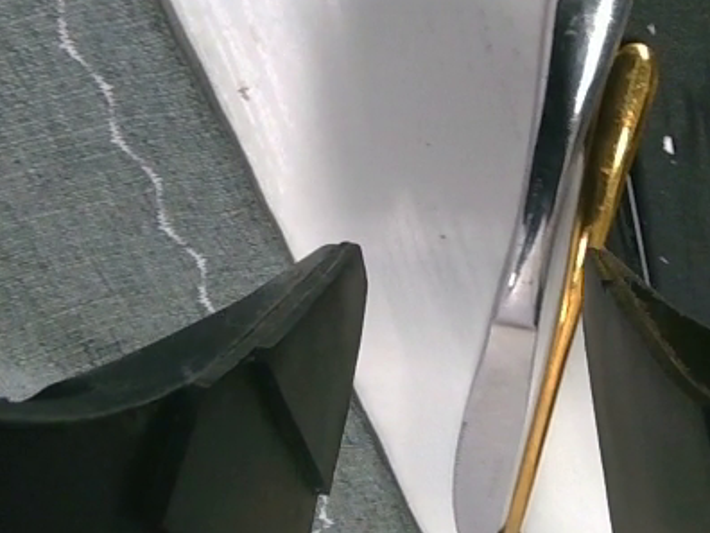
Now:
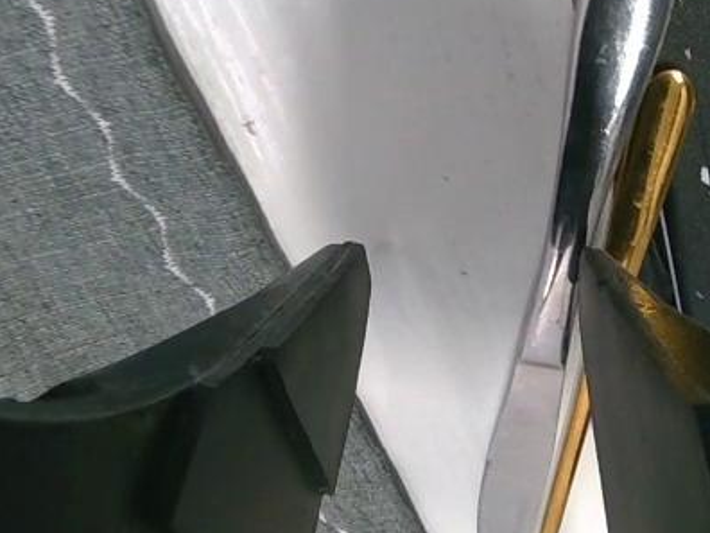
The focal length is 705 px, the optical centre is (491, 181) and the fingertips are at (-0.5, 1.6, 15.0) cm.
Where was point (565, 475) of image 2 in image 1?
[537, 435]
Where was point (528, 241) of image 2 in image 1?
[503, 203]
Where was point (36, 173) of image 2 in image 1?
[39, 134]
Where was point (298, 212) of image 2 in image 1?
[287, 175]
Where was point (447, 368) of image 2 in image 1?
[424, 329]
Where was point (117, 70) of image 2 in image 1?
[121, 35]
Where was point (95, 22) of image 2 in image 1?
out of view
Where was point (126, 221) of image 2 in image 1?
[123, 182]
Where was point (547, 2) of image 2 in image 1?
out of view
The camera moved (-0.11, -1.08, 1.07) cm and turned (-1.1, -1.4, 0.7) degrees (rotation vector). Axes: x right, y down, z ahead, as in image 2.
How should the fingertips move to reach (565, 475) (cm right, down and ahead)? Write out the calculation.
Same point in image 1: (537, 435)
Lens distortion: small
Without the rotation = (537, 435) rotated by (1.1, 1.4, -0.7) degrees = (557, 420)
Shift in y = 420 - 475 = -55 px
Pixels from centre = 420 - 181 = 239 px
Depth = (focal length * move down - pixels from centre * move ahead) / shift = (705 * (-1.08) - 239 * 1.07) / (-55) = (-761.4 - 255.73) / (-55) = -1017.13 / (-55) = 18.5 cm
Right of the camera = (x - centre x) * depth / focal length = (565 - 491) * 18.5 / 705 = 1.9 cm
Down from the camera = (y - centre y) * depth / focal length = (475 - 181) * 18.5 / 705 = 7.7 cm
From the fingertips = (right, down, depth) - fingertips = (1.9, 7.7, 18.5) - (-0.5, 1.6, 15.0) = (2.4, 6.1, 3.5) cm
Would closing now pinch that exact spot? no
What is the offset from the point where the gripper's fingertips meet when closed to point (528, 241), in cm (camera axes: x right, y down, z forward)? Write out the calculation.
Same point in image 1: (503, 203)
Lens distortion: small
Without the rotation = (503, 203) rotated by (1.1, 1.4, -0.7) degrees = (520, 189)
Shift in y = 189 - 241 = -52 px
Pixels from centre = 189 - 181 = 8 px
Depth = (focal length * move down - pixels from centre * move ahead) / shift = (705 * (-1.08) - 8 * 1.07) / (-52) = (-761.4 - 8.56) / (-52) = -769.96 / (-52) = 14.8 cm
Right of the camera = (x - centre x) * depth / focal length = (528 - 491) * 14.8 / 705 = 0.8 cm
Down from the camera = (y - centre y) * depth / focal length = (241 - 181) * 14.8 / 705 = 1.3 cm
From the fingertips = (right, down, depth) - fingertips = (0.8, 1.3, 14.8) - (-0.5, 1.6, 15.0) = (1.3, -0.3, -0.2) cm
Would closing now pinch that exact spot? yes
